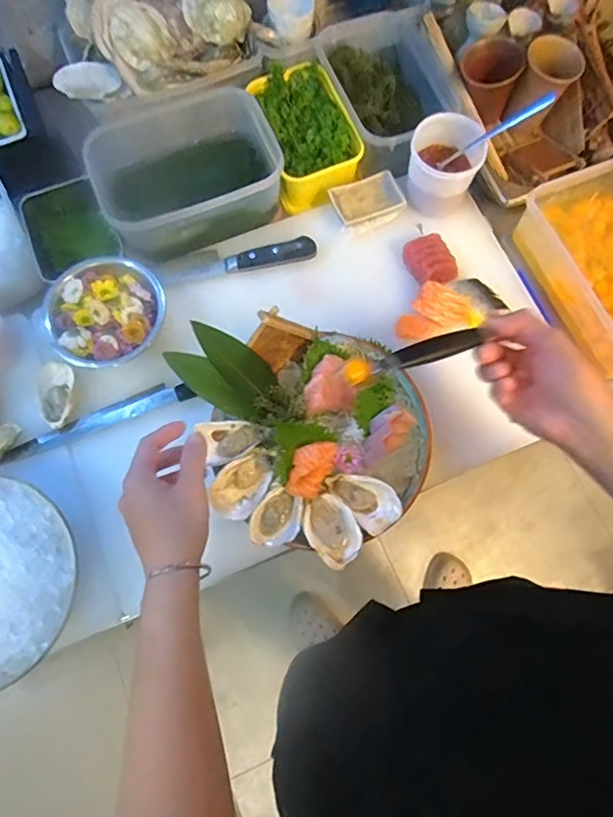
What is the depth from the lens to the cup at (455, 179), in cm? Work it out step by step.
Opposite edges: (446, 112), (446, 215)
Physical size across the line of sight: about 12.9 cm
Size in the image = 215 - 112 = 103 px
Focal length: about 520 px
Distance from the camera = focal length * physical size / size in the image = 520 * 12.9 / 103 = 65.1 cm
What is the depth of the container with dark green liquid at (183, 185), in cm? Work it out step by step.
Opposite edges: (99, 207), (278, 143)
Physical size across the line of sight: about 25.0 cm
Size in the image = sqrt((278 - 99)^2 + (207 - 143)^2) = 190 px
Distance from the camera = focal length * physical size / size in the image = 520 * 25.0 / 190 = 68.4 cm
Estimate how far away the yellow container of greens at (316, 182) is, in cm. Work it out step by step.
Opposite edges: (287, 68), (328, 199)
Physical size across the line of sight: about 18.8 cm
Size in the image = sqrt((328 - 287)^2 + (199 - 68)^2) = 137 px
Distance from the camera = focal length * physical size / size in the image = 520 * 18.8 / 137 = 71.4 cm
